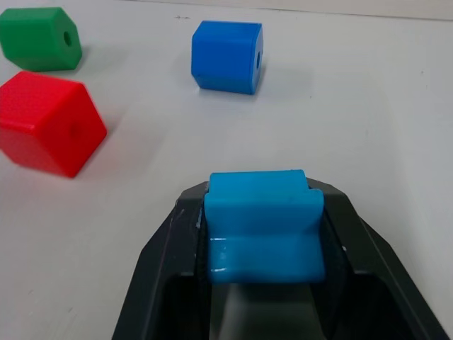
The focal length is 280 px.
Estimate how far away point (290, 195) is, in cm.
6.9
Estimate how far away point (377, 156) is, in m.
0.122
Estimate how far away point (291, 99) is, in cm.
14.9
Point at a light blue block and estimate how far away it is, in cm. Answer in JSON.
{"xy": [264, 213], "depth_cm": 6.9}
